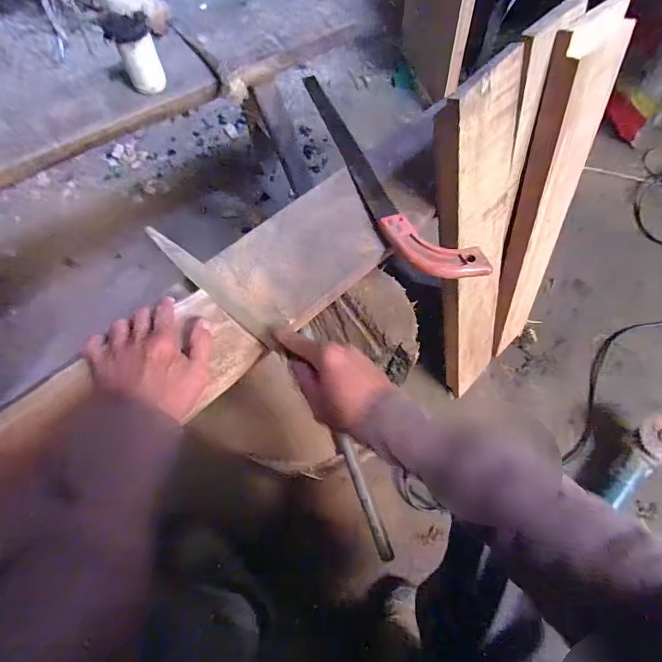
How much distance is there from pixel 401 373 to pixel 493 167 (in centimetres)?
31.6

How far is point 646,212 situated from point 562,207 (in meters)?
0.624

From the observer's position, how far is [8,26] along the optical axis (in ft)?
4.813

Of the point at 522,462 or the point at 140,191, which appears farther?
the point at 140,191

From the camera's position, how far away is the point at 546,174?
605 mm

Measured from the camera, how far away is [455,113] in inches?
18.08

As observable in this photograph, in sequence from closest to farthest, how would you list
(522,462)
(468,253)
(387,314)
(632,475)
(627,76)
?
(468,253) → (387,314) → (632,475) → (522,462) → (627,76)

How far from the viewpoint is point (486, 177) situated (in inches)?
22.23

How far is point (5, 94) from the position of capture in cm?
136.0

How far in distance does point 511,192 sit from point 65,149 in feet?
2.312

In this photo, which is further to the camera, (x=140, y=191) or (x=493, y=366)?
(x=140, y=191)

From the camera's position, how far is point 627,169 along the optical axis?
1.236m

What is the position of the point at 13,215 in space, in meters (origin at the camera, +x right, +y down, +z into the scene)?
(-0.882, -0.320, 1.130)

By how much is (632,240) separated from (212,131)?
4.215 ft

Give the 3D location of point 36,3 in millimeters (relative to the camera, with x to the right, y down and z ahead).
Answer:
(-1064, -1182, 1470)

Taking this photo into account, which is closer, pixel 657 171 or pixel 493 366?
pixel 493 366

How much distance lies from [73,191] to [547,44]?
119.5 centimetres

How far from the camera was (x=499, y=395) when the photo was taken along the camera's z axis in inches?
39.48

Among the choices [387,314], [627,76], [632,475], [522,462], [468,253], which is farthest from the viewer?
[627,76]

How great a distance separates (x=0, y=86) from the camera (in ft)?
4.421

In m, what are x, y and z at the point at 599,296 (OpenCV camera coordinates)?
(0.804, -0.102, 1.220)

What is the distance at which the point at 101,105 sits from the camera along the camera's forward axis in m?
0.699

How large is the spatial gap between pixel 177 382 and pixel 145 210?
3.065 feet
